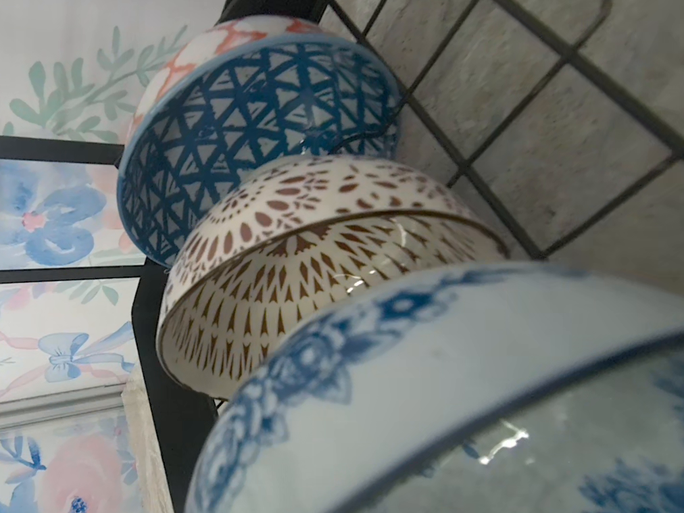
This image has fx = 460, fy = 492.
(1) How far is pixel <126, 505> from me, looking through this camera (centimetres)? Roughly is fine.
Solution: 59 centimetres.
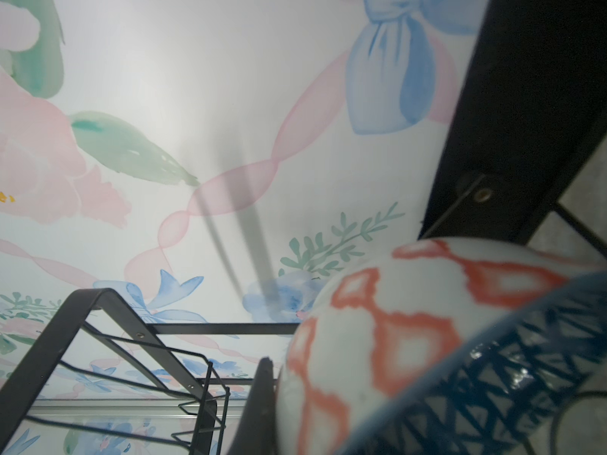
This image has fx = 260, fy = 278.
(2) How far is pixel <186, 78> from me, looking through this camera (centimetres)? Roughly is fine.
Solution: 15 centimetres.
